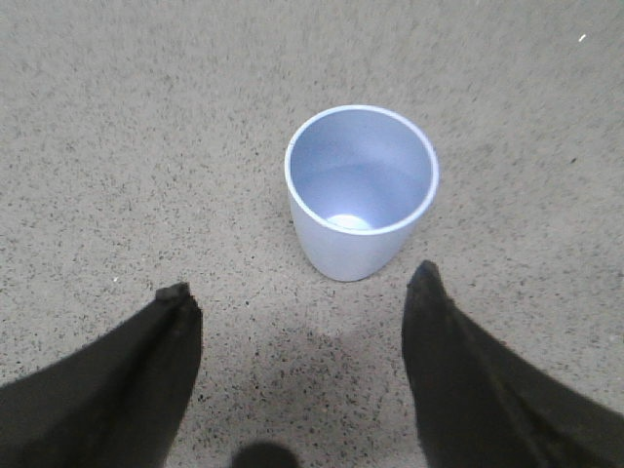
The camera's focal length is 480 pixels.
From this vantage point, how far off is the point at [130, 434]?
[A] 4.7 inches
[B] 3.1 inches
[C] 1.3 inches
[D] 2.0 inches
[B]
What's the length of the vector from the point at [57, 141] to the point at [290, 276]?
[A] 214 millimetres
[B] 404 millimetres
[A]
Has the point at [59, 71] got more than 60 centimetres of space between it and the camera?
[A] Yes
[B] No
[B]
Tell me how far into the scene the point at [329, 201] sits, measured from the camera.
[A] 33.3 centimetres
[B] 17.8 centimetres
[A]
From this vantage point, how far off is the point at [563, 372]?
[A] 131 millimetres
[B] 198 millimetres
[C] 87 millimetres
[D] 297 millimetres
[D]
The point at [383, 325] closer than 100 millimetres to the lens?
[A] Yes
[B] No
[B]
